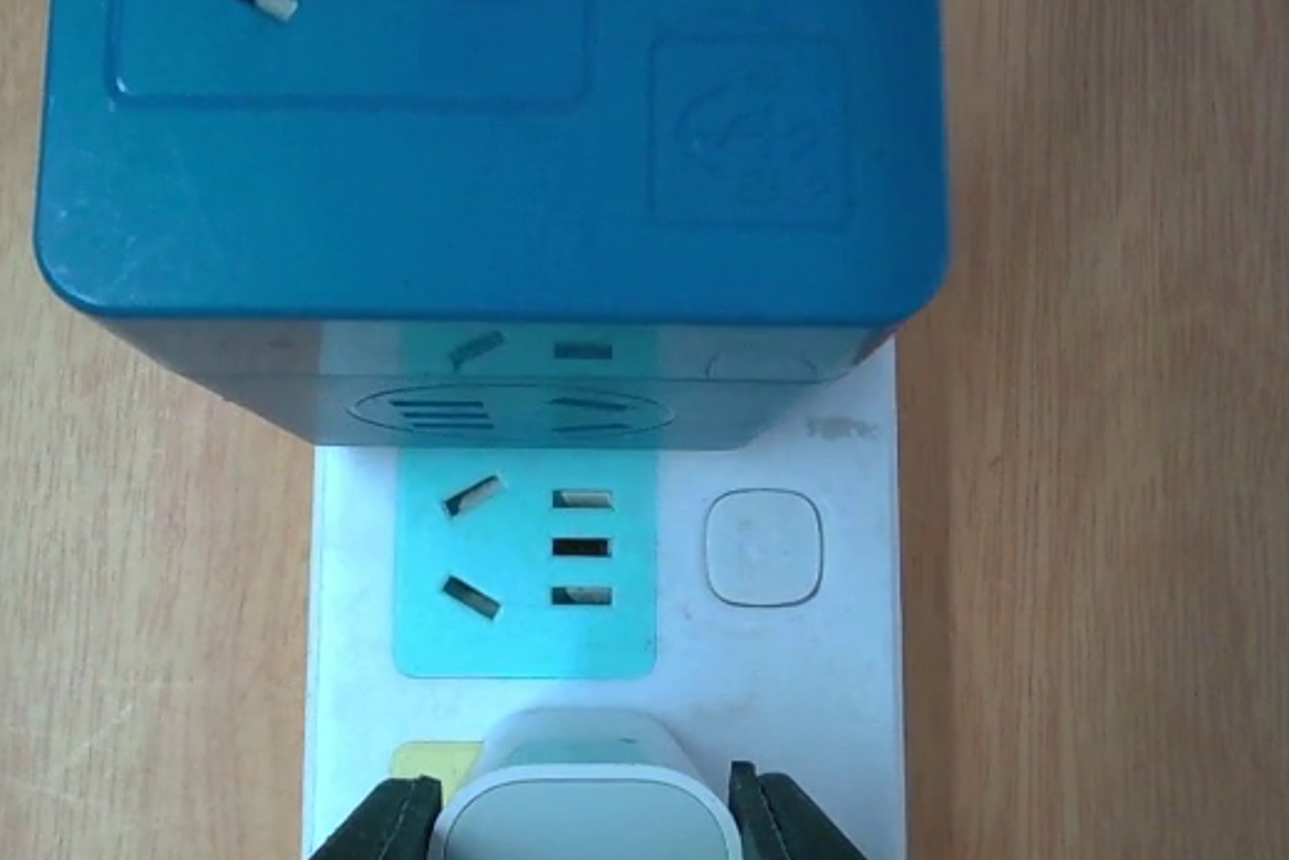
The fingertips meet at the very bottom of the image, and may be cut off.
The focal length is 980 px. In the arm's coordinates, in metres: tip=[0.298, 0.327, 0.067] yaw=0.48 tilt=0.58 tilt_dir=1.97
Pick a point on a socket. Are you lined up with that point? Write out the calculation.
Socket: at (524, 548)
Spot straight below the gripper: (581, 826)
Offset right in the image ~ -0.005 m
Offset up in the image ~ 0.029 m
Image right, in the arm's axes = (cos(yaw), sin(yaw)) = (cos(0.48), sin(0.48)) = (0.887, 0.462)
Image up, in the arm's axes = (-sin(yaw), cos(yaw)) = (-0.462, 0.887)
Move = offset right * image right + offset up * image up = -0.005 * (0.887, 0.462) + 0.029 * (-0.462, 0.887) = (-0.018, 0.023) m
New position = tip + move = (0.298, 0.327) + (-0.018, 0.023) = (0.280, 0.350) m
Distance to move = sqrt((-0.018)**2 + 0.023**2) = 0.029 m
Lined up (within 0.02 m)? 0.029 >= 0.02, so no
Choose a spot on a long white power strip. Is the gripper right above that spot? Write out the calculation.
Long white power strip: at (777, 601)
Spot straight below the gripper: (581, 826)
Offset right in the image ~ 0.027 m
Offset up in the image ~ 0.022 m
Image right, in the arm's axes = (cos(yaw), sin(yaw)) = (cos(0.48), sin(0.48)) = (0.887, 0.462)
Image up, in the arm's axes = (-sin(yaw), cos(yaw)) = (-0.462, 0.887)
Move = offset right * image right + offset up * image up = 0.027 * (0.887, 0.462) + 0.022 * (-0.462, 0.887) = (0.014, 0.032) m
New position = tip + move = (0.298, 0.327) + (0.014, 0.032) = (0.312, 0.359) m
Distance to move = sqrt(0.014**2 + 0.032**2) = 0.035 m
Lined up (within 0.02 m)? 0.035 >= 0.02, so no
